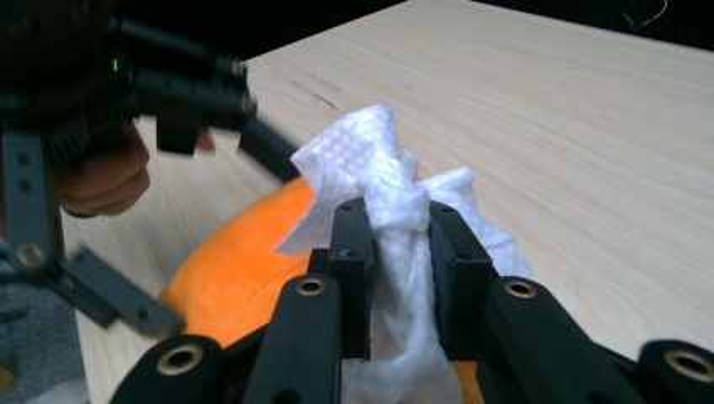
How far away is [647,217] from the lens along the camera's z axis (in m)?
0.237

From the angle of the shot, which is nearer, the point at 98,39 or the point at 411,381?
the point at 411,381

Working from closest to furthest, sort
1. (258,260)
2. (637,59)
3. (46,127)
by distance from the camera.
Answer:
(258,260) < (46,127) < (637,59)

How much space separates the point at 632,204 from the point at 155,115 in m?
0.289

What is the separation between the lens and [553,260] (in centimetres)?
22.2

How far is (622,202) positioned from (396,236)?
0.768ft

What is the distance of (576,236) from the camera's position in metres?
0.232

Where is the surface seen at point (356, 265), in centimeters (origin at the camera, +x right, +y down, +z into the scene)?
(0.0, 1.2, 7.1)

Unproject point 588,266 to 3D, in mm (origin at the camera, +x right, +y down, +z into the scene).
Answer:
(138, 39, 216)

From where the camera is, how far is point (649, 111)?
318 millimetres

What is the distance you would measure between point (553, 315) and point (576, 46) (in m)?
0.473

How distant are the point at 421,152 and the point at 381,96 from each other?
0.350 feet

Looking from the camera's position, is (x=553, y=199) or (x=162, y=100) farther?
(x=553, y=199)

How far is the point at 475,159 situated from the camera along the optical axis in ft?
0.979

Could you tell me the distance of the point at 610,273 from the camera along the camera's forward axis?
21.1 cm

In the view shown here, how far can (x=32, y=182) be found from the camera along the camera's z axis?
0.118 m

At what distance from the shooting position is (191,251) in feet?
0.855

